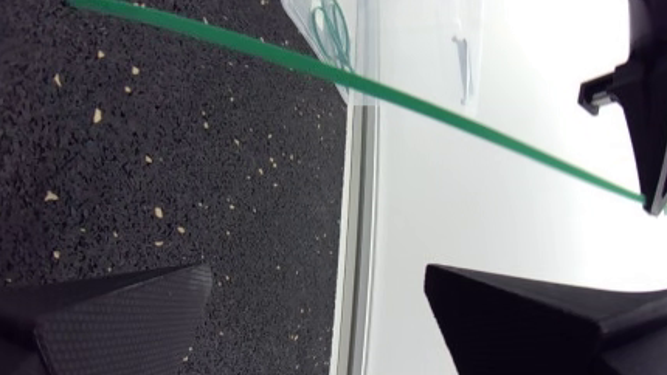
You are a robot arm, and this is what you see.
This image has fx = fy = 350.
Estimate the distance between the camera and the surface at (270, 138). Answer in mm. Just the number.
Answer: 281
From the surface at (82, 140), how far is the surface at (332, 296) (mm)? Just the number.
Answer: 355
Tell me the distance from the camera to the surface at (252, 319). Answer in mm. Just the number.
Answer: 245
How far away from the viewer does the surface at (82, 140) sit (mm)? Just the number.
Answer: 119
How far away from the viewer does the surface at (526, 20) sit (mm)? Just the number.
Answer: 586
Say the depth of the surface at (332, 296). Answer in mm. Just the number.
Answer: 421
